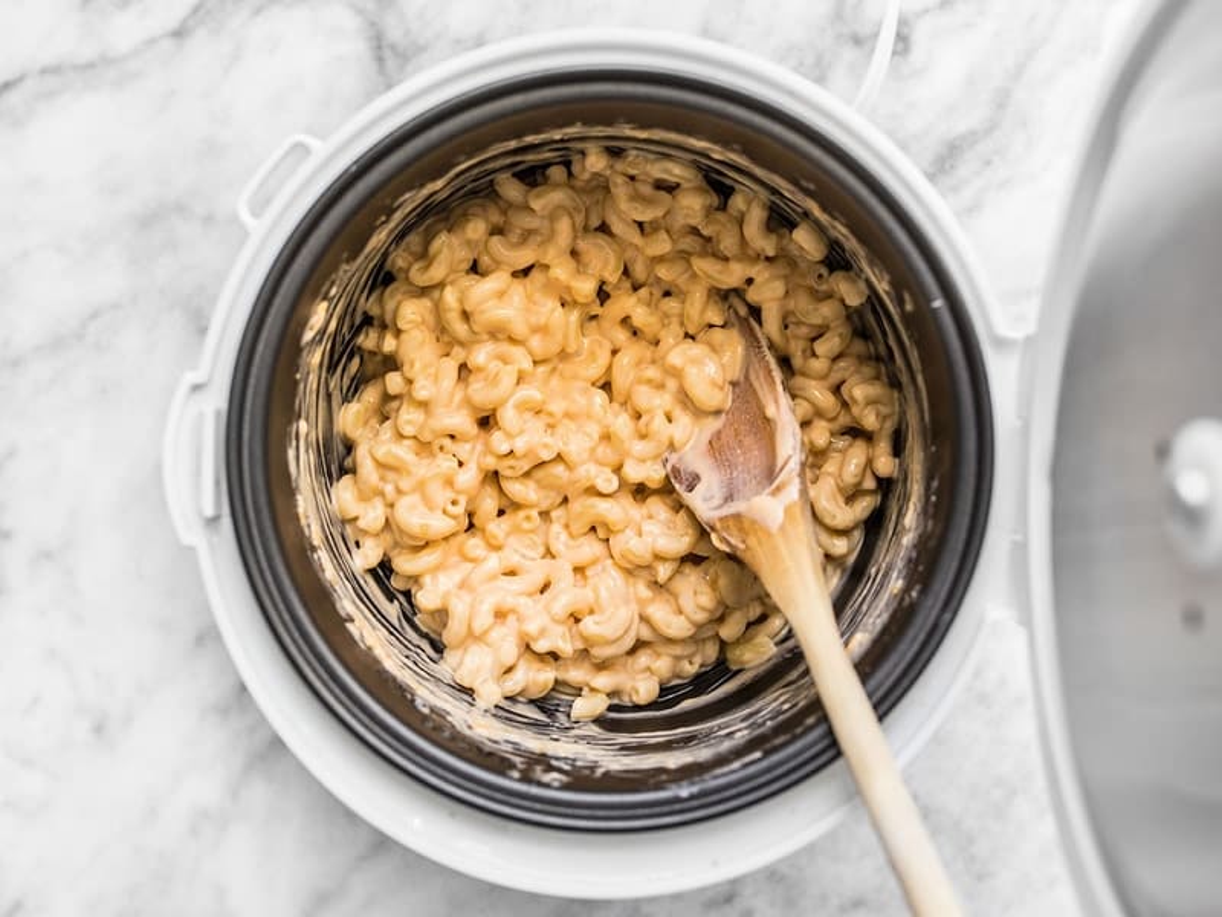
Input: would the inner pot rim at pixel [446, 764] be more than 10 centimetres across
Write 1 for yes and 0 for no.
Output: 1
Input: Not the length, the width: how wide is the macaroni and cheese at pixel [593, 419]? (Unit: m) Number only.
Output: 0.158
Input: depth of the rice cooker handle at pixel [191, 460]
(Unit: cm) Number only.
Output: 52.5
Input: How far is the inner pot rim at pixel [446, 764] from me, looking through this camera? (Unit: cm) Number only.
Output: 51.8
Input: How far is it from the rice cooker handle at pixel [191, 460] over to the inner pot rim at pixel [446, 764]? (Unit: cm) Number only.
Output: 10.7
